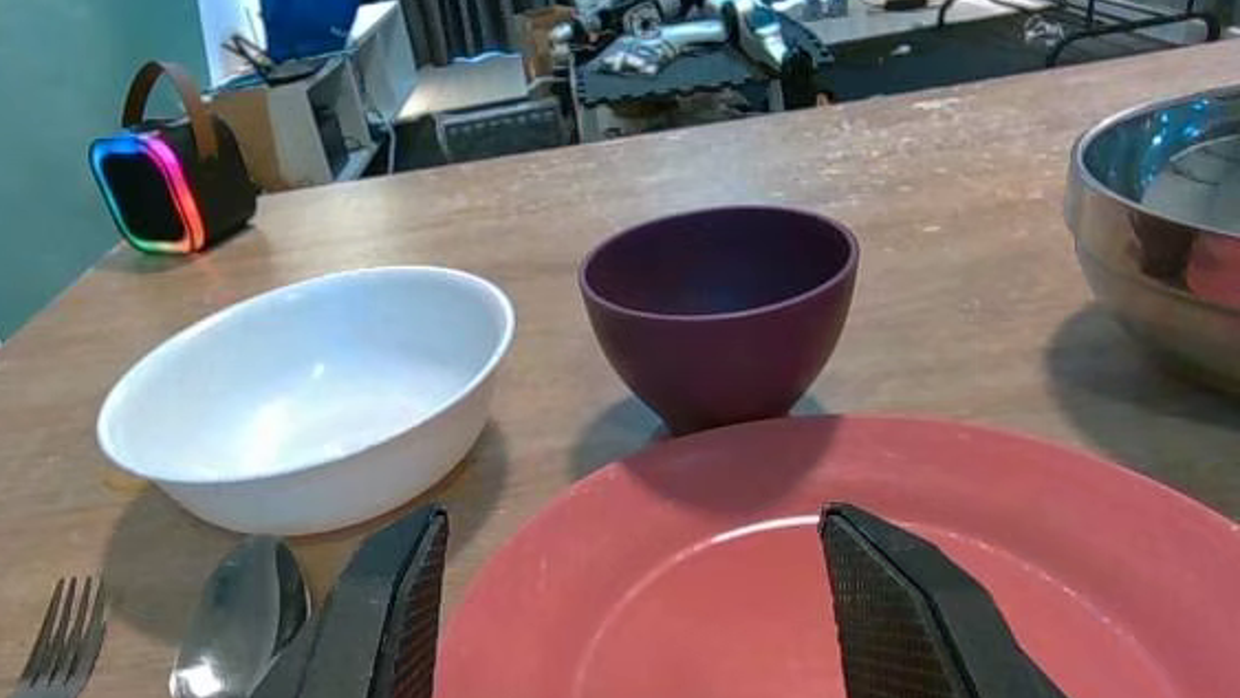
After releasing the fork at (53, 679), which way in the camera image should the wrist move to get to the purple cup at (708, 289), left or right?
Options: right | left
right
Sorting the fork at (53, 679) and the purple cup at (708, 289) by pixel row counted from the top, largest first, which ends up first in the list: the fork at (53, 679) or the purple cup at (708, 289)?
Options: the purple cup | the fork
the fork
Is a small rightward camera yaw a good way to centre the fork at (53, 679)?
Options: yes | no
no
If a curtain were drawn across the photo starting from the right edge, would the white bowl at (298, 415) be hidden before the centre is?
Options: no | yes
no
